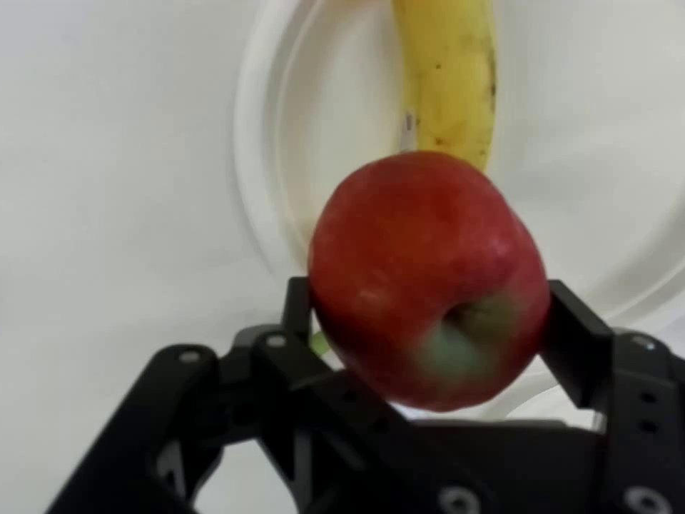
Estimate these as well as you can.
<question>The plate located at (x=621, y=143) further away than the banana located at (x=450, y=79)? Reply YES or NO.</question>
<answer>YES.</answer>
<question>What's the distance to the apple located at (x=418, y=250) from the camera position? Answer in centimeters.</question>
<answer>12 cm.</answer>
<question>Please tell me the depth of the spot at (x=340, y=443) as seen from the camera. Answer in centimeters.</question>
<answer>9 cm.</answer>
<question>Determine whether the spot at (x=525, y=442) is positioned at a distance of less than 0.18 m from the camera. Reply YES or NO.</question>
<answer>YES.</answer>
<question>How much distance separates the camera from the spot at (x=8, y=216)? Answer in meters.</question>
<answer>0.24 m.</answer>
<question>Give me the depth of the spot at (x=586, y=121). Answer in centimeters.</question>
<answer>22 cm.</answer>
